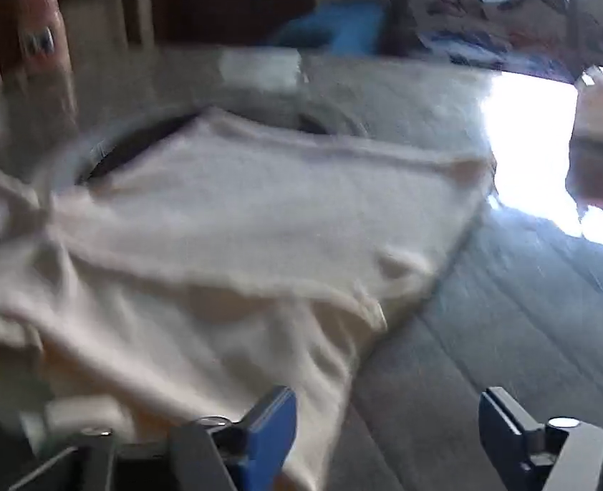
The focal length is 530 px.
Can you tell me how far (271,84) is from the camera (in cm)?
62.8

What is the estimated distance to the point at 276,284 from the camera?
30.0cm

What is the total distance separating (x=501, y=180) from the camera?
401mm

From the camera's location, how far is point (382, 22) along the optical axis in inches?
70.03

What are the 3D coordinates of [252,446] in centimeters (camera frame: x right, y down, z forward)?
(-1.0, 3.7, 9.4)

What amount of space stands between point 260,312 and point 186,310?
0.139 ft

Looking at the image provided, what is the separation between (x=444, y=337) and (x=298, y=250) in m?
0.11

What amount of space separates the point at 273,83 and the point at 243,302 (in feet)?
1.35

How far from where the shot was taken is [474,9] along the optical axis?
1688mm

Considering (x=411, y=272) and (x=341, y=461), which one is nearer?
(x=341, y=461)

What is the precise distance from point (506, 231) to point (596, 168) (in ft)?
0.51

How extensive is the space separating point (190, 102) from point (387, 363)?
1.442 feet

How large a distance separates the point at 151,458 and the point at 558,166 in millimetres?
432

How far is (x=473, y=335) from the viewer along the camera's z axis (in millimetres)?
264

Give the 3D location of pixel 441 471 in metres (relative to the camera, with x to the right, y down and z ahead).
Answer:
(0.056, 0.093, 0.200)

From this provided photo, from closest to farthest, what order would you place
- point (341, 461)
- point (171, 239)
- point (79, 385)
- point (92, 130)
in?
point (341, 461) < point (79, 385) < point (171, 239) < point (92, 130)

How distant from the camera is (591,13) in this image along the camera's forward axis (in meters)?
1.55

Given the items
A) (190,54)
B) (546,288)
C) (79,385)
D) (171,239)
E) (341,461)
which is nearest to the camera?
(341,461)

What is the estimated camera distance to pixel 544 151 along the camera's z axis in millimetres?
448

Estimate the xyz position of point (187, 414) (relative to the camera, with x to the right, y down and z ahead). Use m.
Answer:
(-0.052, 0.072, 0.221)

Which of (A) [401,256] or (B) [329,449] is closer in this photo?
(B) [329,449]

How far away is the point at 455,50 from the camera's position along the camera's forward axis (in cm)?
163.7

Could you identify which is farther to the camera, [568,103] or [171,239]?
[568,103]
